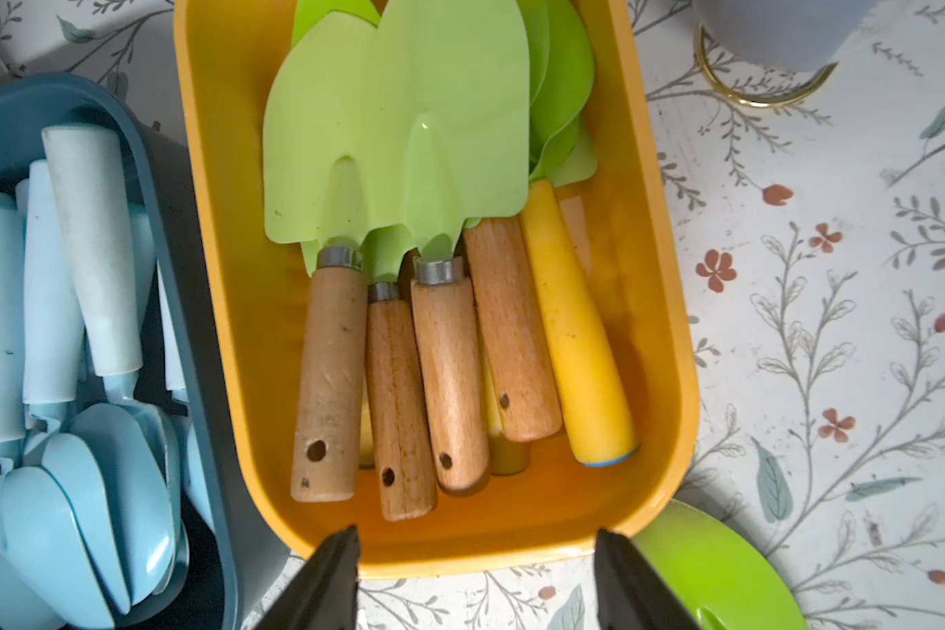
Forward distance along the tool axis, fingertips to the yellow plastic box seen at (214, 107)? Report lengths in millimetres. Roughly 131 millimetres.
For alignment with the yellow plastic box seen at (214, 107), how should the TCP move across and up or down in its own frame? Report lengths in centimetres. Left: 10.8 centimetres, then up: 6.9 centimetres.
